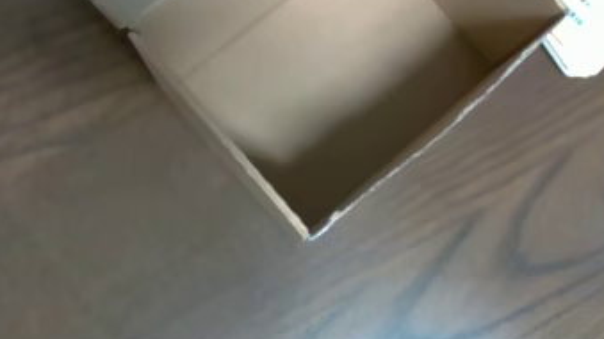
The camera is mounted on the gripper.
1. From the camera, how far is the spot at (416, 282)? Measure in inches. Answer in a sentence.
The range from the camera to the spot at (416, 282) is 15.0 inches.
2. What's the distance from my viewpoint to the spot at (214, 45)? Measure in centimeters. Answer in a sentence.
The spot at (214, 45) sits 38.8 centimeters from the camera.
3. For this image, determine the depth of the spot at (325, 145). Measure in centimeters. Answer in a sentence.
From where the picture was taken, the spot at (325, 145) is about 39.0 centimeters away.
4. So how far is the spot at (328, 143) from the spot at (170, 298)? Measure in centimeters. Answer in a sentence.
The distance separating the spot at (328, 143) and the spot at (170, 298) is roughly 14.4 centimeters.
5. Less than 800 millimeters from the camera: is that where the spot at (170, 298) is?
Yes
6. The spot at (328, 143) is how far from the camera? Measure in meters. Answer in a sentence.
The camera is separated from the spot at (328, 143) by 0.390 meters.
